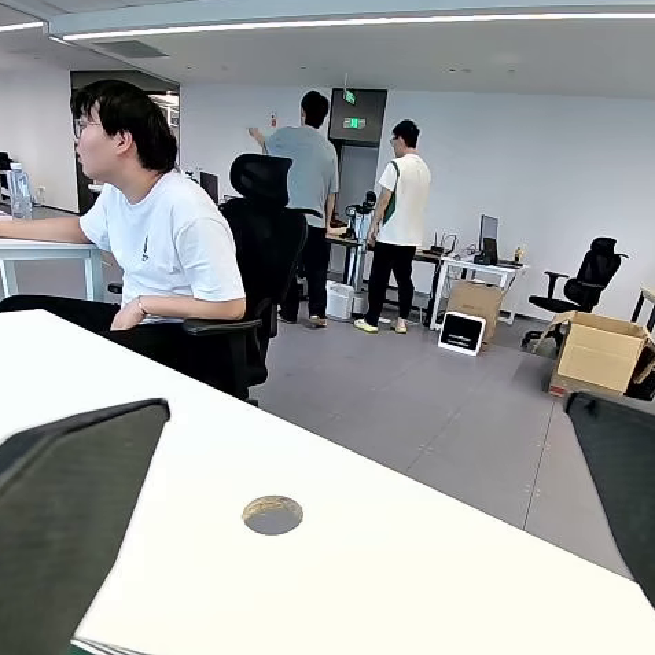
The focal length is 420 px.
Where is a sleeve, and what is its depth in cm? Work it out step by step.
Position in the image: (203, 243)
Endpoints: (199, 219), (217, 300)
Size in the image = sqrt((217 - 199)^2 + (300 - 219)^2) = 83 px
True size: about 20.0 cm
Depth = focal length * true size / size in the image = 420 * 20.0 / 83 = 101.2 cm
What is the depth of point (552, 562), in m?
0.343
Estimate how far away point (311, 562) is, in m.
0.315
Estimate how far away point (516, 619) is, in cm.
29.4
